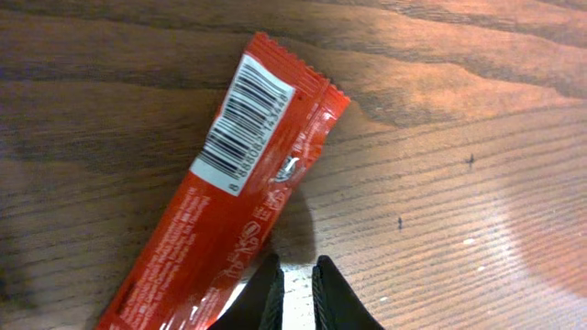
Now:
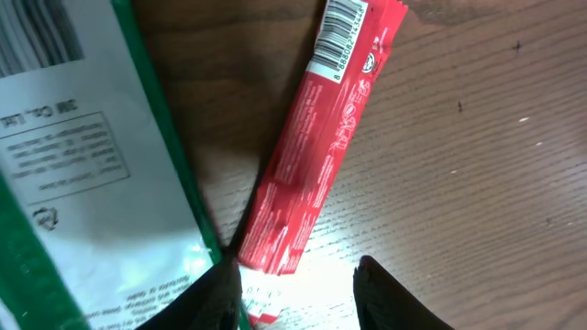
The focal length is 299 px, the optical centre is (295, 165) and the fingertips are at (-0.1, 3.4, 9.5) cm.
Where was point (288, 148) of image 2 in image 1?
[146, 280]
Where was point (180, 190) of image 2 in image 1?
out of view
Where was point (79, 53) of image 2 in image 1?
out of view
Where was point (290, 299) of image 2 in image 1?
out of view
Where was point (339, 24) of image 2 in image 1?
[247, 113]
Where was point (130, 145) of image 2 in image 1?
out of view
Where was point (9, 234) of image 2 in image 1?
out of view
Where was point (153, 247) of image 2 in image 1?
out of view
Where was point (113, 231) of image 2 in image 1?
out of view
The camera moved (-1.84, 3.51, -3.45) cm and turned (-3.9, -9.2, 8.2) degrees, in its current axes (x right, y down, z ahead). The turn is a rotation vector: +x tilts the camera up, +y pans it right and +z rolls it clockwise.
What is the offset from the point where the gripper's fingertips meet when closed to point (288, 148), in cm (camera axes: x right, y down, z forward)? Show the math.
Match in image 1: (146, 280)
Lens distortion: small
Without the rotation = (146, 280) rotated by (3.9, 9.2, -8.2) degrees = (219, 266)
Parallax in y = 266 - 148 = 118 px
Pixels from centre = 266 - 165 = 101 px
Depth = (focal length * move down - pixels from centre * move ahead) / parallax = (299 * 3.51 - 101 * (-3.45)) / 118 = (1049.49 - (-348.45)) / 118 = 1397.94 / 118 = 11.8 cm
Right of the camera = (x - centre x) * depth / focal length = (288 - 295) * 11.8 / 299 = -0.3 cm
Down from the camera = (y - centre y) * depth / focal length = (148 - 165) * 11.8 / 299 = -0.7 cm
From the fingertips = (right, down, depth) - fingertips = (-0.3, -0.7, 11.8) - (-0.1, 3.4, 9.5) = (-0.2, -4.1, 2.3) cm
Between the fingers? no
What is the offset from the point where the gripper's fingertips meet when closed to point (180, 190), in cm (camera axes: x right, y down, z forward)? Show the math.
Match in image 1: out of view, so can't triangulate
Depth: about 10.7 cm
Right of the camera = (x - centre x) * depth / focal length = (180 - 295) * 10.7 / 299 = -4.1 cm
Down from the camera = (y - centre y) * depth / focal length = (190 - 165) * 10.7 / 299 = 0.9 cm
From the fingertips = (right, down, depth) - fingertips = (-4.1, 0.9, 10.7) - (-0.1, 3.4, 9.5) = (-4.0, -2.5, 1.2) cm
Between the fingers? no
